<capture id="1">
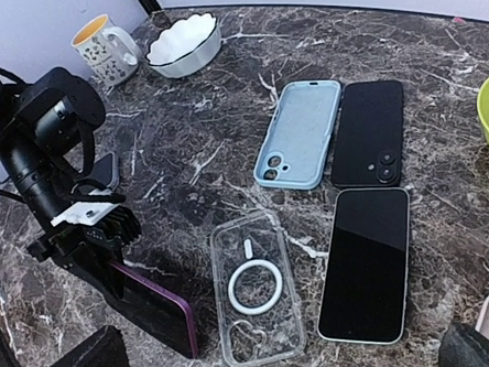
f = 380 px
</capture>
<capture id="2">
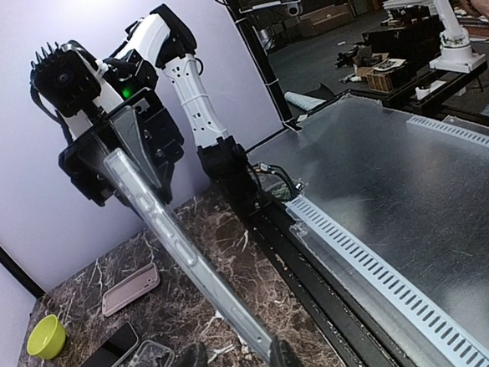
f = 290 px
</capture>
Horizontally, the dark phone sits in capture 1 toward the right.
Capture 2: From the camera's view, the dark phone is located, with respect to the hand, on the left.
